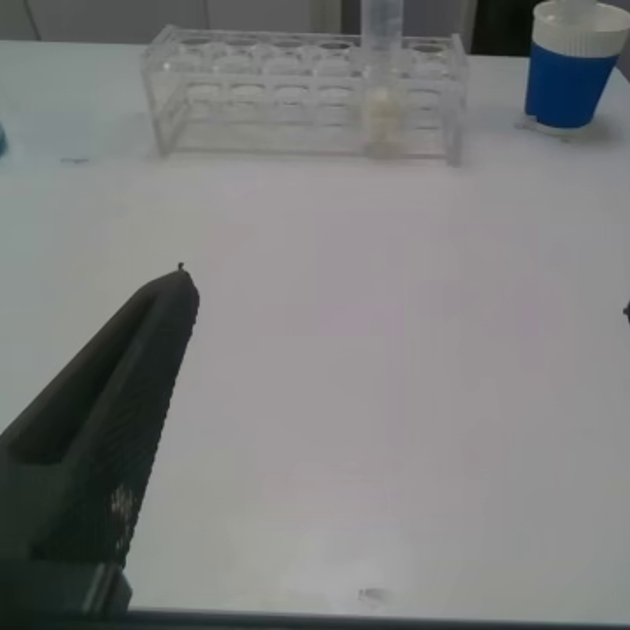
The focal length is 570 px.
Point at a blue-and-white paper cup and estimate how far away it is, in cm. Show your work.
Pixel: (581, 32)
Edge pixels: (531, 62), (611, 70)
Apparent span = √((611 − 531)² + (70 − 62)²) = 80 px
True span ≈ 6.3 cm
Distance = focal length × true span / apparent span = 570 × 6.3 / 80 = 44.9 cm
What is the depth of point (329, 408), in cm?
27.6
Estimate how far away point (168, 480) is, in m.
0.248
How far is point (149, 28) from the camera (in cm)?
127.0
